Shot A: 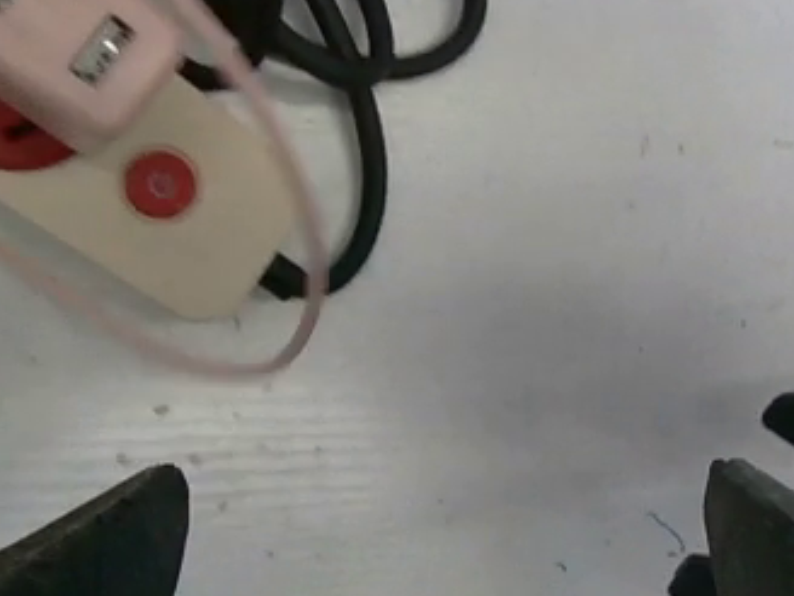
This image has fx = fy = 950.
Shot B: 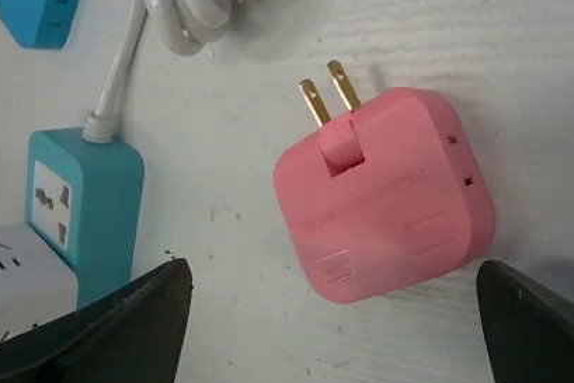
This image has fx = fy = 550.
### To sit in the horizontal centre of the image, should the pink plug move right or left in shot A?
right

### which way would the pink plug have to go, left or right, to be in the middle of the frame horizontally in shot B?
left

